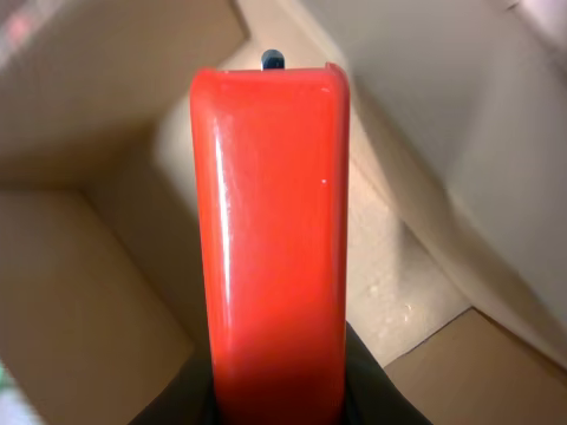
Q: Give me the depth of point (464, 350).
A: 6.7 inches
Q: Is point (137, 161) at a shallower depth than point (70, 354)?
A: no
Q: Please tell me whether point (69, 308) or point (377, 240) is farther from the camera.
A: point (377, 240)
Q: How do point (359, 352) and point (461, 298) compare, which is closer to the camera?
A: point (359, 352)
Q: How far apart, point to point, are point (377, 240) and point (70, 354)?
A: 5.7 inches
